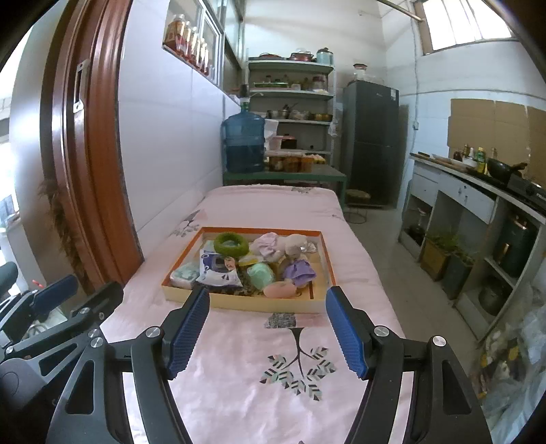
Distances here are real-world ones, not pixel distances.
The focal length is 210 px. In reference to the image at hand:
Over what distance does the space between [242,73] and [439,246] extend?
271.9 centimetres

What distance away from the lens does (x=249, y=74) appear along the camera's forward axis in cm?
203.2

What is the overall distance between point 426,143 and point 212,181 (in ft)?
6.980

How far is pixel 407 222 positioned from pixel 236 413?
1.806 m

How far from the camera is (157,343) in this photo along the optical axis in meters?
0.067

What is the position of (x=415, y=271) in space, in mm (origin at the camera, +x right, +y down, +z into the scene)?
(1031, 268, 1218)

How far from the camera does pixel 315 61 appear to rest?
1.806 m

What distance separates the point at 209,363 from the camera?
23.1 cm

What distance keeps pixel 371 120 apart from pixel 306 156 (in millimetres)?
1273

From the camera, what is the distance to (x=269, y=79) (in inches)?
81.44

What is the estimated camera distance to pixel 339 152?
2342 mm

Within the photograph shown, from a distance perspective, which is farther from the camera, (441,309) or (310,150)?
(310,150)

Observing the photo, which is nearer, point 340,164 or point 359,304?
point 359,304

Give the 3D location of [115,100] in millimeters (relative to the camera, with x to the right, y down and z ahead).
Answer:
(-306, -263, 267)

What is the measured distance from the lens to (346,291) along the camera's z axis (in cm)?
36.2

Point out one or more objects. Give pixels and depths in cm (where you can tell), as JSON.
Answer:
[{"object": "orange-rimmed cardboard tray", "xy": [245, 305], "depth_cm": 31.7}, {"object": "mint sponge", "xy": [261, 274], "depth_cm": 34.8}, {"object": "purple cloth", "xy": [300, 270], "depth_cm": 36.3}, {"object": "pink sponge", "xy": [279, 290], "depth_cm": 31.4}, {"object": "green fuzzy ring", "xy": [230, 244]}, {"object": "counter", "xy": [477, 191]}]

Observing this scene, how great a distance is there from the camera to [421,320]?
839mm

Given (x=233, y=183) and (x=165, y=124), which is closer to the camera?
(x=165, y=124)
